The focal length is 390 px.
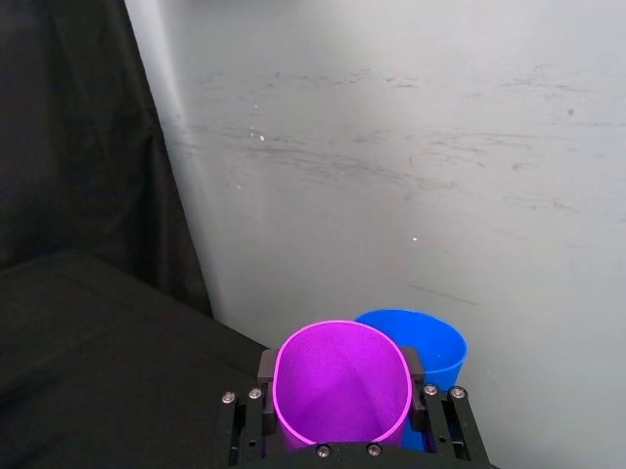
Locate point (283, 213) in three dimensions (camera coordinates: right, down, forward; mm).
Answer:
(-59, -44, 783)

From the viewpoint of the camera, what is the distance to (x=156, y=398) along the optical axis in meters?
0.406

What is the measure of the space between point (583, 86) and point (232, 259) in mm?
762

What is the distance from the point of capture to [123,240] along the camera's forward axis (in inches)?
31.90

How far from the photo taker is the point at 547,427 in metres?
0.609

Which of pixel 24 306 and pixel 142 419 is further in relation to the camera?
pixel 24 306

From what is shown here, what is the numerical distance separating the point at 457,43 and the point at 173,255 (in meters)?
0.719

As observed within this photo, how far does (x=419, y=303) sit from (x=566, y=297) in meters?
0.222

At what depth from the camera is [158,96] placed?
2.814 feet

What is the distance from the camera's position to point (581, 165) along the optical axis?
451mm

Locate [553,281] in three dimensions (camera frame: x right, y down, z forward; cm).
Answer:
(32.7, 6.4, 51.9)

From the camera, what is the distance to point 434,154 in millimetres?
552

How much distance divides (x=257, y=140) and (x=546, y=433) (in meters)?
0.712

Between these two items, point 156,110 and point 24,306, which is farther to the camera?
point 156,110

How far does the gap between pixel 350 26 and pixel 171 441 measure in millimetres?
567

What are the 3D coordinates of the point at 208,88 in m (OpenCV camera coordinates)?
(-0.209, -0.297, 0.776)

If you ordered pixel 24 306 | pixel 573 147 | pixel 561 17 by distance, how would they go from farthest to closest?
1. pixel 24 306
2. pixel 573 147
3. pixel 561 17

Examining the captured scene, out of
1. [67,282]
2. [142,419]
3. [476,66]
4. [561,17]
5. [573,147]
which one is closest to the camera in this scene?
[142,419]

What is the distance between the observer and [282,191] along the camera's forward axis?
76.2cm

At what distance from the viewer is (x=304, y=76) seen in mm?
633

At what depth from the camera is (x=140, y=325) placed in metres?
0.521

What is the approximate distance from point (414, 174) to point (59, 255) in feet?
2.167

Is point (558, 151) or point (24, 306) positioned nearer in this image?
point (558, 151)
